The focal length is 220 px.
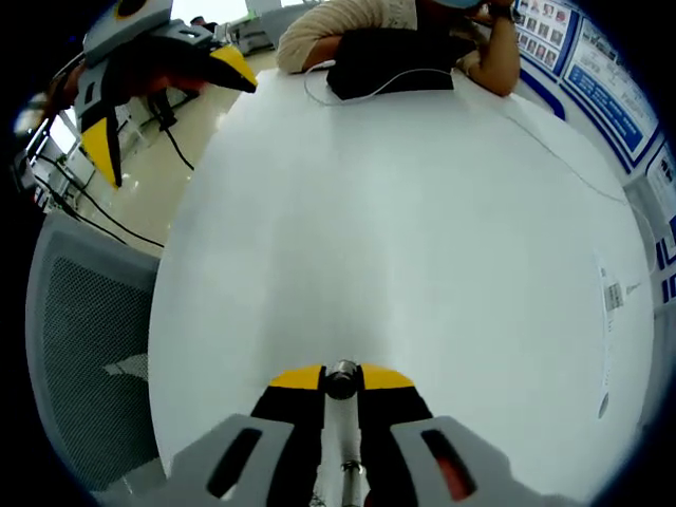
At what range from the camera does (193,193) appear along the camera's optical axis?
0.694 ft

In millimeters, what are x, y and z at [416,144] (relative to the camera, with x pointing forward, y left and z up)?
(221, -86, 136)

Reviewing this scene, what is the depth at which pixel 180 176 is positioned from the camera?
129.6 cm

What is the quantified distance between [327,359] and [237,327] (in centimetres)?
7.6

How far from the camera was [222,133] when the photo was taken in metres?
0.252

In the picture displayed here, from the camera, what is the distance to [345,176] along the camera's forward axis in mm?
205

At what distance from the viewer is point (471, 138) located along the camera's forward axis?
228 mm

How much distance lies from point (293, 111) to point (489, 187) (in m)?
0.273

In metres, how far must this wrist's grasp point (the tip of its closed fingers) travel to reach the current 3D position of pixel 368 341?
0.030

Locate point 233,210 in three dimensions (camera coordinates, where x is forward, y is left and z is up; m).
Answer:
(0.198, 0.107, 0.050)

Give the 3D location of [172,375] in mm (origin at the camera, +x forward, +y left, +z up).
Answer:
(141, 157, -105)

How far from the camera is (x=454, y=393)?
0.133m

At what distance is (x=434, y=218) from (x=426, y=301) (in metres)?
0.076

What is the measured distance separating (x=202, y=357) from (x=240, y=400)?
4.9 centimetres

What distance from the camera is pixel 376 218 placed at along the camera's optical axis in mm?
187

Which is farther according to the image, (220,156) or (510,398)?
(220,156)

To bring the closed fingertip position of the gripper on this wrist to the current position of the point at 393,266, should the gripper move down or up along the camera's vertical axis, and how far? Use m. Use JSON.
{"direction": "up", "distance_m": 0.058}

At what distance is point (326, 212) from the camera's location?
0.191 meters

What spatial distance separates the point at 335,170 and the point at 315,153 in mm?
36

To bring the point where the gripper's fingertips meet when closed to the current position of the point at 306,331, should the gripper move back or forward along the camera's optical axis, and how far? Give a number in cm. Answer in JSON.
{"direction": "forward", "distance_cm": 3.1}

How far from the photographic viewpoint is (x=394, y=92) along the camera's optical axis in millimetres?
272

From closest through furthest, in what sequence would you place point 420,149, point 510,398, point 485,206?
point 510,398
point 485,206
point 420,149

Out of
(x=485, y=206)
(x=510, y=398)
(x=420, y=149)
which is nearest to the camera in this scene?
(x=510, y=398)

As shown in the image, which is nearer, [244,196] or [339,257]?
[339,257]

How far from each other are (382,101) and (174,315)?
36.8 cm

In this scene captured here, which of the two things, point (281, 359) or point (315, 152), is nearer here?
point (281, 359)

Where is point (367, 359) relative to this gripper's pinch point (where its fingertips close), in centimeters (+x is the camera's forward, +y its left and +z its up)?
(2.1, -1.3, -0.8)
